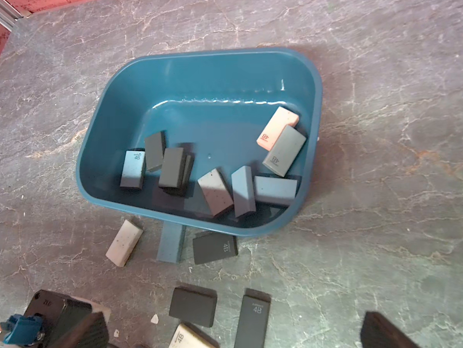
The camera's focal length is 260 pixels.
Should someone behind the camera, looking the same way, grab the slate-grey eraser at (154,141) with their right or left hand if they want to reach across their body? right
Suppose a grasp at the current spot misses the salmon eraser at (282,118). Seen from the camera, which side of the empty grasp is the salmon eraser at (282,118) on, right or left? right
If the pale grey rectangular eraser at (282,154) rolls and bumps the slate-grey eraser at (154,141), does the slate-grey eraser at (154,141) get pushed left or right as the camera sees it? left
